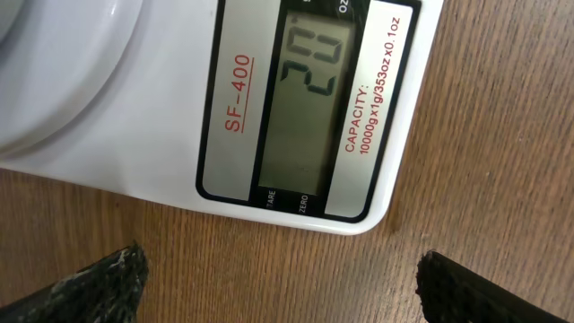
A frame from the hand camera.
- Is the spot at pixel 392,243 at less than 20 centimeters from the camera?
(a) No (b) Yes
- b
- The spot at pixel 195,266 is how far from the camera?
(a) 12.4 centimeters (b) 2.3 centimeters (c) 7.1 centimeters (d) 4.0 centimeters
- a
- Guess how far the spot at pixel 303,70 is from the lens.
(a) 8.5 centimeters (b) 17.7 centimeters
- a
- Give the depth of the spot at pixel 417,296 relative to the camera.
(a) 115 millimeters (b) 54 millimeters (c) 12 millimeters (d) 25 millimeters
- a
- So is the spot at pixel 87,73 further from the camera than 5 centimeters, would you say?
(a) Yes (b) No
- a
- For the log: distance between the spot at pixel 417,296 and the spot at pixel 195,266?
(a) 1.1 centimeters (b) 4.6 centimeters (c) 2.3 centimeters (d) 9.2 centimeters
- d
